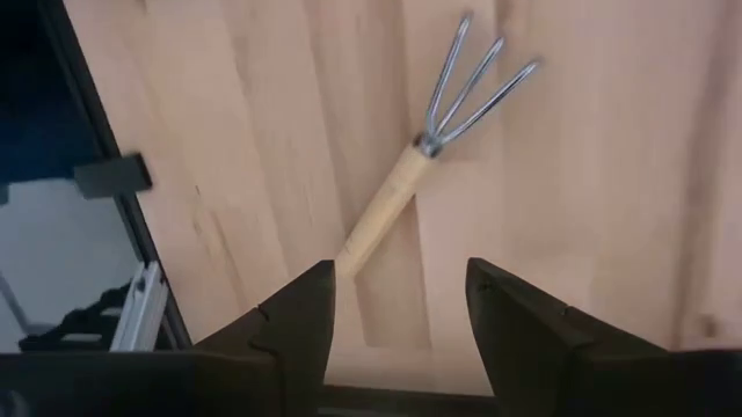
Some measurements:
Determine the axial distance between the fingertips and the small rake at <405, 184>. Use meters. About 0.091 m
